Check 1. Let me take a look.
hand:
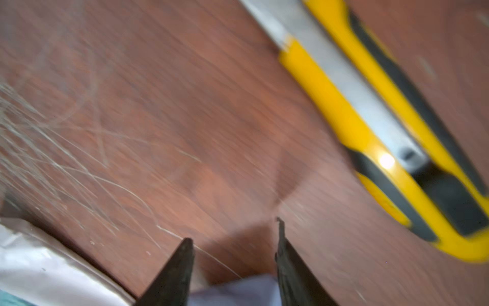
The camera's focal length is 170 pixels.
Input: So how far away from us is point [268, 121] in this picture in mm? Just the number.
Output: 95
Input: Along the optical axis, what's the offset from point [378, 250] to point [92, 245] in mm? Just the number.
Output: 40
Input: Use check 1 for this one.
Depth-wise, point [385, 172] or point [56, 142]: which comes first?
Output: point [385, 172]
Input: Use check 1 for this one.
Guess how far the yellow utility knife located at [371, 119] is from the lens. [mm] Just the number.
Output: 72
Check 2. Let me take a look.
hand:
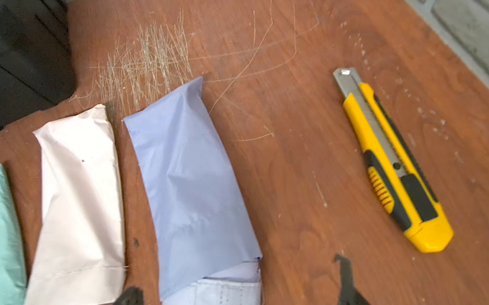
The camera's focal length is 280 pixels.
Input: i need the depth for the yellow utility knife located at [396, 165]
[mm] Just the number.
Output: 224
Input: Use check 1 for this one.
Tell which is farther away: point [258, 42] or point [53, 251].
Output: point [53, 251]
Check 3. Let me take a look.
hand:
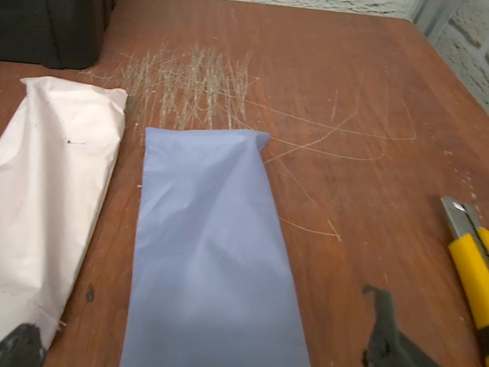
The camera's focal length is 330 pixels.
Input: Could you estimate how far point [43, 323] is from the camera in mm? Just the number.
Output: 134
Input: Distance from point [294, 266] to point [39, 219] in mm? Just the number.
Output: 143
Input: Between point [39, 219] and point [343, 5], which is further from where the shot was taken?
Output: point [343, 5]
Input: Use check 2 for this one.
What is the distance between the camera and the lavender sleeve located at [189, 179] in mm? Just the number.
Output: 223
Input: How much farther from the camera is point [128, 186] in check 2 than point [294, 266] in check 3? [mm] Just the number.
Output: 57
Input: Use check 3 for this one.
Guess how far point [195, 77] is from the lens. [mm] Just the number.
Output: 297
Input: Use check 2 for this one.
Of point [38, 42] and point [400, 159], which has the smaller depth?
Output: point [400, 159]
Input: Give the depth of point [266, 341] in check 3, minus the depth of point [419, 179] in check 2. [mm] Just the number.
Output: -46
